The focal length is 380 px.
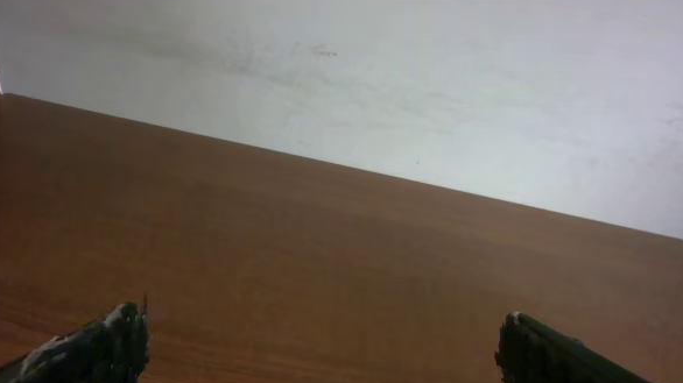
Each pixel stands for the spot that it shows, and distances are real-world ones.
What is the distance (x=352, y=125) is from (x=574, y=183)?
1.245 feet

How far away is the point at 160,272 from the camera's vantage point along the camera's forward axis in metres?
0.342

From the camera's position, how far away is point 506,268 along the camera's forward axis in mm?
473

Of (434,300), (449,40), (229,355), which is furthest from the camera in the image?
(449,40)

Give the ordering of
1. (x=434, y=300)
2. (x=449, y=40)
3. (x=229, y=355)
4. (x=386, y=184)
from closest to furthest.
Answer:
(x=229, y=355)
(x=434, y=300)
(x=449, y=40)
(x=386, y=184)

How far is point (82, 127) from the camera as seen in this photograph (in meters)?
0.566

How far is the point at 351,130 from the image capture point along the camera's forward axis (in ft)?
2.014

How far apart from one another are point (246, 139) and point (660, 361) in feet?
1.958

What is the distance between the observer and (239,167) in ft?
1.841

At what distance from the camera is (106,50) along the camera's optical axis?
1.886 feet

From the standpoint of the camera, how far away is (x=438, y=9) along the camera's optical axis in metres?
0.530

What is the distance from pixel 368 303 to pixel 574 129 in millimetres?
452

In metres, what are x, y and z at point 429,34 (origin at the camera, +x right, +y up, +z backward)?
(0.125, 0.224, -0.545)

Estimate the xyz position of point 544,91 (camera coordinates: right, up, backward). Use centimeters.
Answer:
(30.2, 14.9, -57.0)

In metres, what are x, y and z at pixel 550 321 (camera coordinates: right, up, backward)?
(0.220, -0.137, -0.398)

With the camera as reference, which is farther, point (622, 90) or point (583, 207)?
point (583, 207)

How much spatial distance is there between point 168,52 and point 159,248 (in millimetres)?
347

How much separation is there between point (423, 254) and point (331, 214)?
0.127m

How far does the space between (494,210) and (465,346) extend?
320mm

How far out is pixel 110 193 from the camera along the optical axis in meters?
0.433

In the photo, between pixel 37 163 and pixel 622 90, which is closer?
pixel 37 163

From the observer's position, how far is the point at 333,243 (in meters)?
0.441

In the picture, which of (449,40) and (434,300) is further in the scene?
(449,40)
